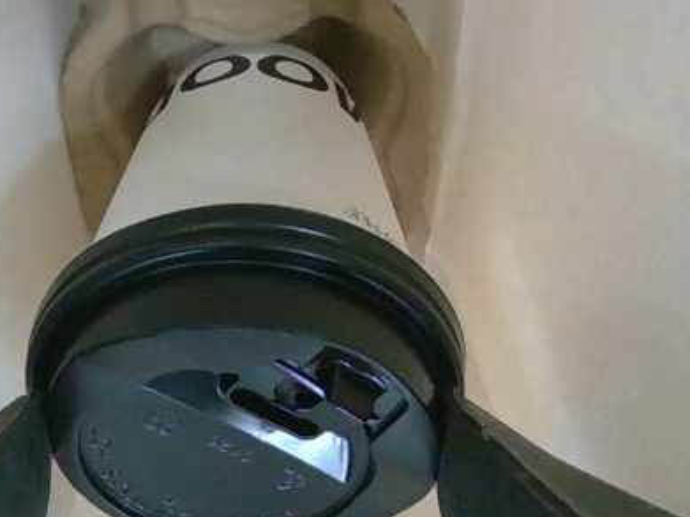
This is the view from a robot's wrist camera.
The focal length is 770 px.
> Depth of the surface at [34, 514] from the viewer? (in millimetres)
~120 millimetres
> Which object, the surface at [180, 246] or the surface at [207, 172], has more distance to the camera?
the surface at [207, 172]
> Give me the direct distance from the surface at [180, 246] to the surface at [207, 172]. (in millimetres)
~28 millimetres
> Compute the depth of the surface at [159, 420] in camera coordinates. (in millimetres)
~133 millimetres
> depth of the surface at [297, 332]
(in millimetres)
~121 millimetres
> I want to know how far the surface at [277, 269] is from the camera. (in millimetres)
~128 millimetres
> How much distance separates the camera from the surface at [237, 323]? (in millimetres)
~120 millimetres
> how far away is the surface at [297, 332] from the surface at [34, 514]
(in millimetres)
~54 millimetres
